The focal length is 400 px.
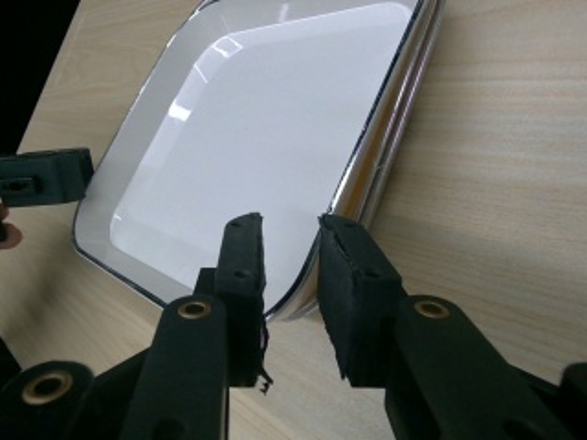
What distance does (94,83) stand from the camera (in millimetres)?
340

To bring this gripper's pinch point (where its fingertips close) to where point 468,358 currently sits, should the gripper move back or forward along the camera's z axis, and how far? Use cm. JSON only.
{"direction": "back", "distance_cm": 5.3}

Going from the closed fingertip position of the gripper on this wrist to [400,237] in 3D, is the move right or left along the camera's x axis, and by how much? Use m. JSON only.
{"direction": "right", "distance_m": 0.039}

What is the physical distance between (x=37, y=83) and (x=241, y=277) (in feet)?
1.764

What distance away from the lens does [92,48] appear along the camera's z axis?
36.4cm

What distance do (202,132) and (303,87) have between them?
0.062 meters

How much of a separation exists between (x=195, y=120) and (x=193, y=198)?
49 mm

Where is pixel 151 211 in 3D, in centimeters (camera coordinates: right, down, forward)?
(-8.2, -0.5, 22.2)

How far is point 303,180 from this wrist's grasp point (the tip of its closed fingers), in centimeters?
5.6

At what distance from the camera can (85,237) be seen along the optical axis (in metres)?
0.234

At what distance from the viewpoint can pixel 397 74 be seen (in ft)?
0.352

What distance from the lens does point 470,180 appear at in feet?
0.452

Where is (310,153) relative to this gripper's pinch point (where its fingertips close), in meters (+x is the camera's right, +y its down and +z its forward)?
(0.009, -0.034, 0.054)

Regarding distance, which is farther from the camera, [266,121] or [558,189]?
[266,121]

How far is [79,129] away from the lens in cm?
32.9

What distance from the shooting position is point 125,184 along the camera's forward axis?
24.6cm

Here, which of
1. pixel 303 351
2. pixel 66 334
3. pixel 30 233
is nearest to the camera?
pixel 303 351

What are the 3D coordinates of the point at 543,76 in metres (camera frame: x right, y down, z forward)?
(0.080, -0.046, 0.135)

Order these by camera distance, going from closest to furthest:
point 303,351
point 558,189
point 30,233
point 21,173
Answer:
point 558,189, point 303,351, point 21,173, point 30,233

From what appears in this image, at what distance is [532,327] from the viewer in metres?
0.117

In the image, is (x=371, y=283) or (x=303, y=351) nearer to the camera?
(x=371, y=283)

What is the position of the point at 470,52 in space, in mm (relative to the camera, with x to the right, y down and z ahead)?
(64, -61, 151)

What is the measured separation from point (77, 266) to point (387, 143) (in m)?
0.238

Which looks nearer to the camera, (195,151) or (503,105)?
(503,105)

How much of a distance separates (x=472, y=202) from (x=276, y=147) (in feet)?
0.272

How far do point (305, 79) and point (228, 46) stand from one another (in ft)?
0.210

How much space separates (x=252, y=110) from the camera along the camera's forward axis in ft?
0.640
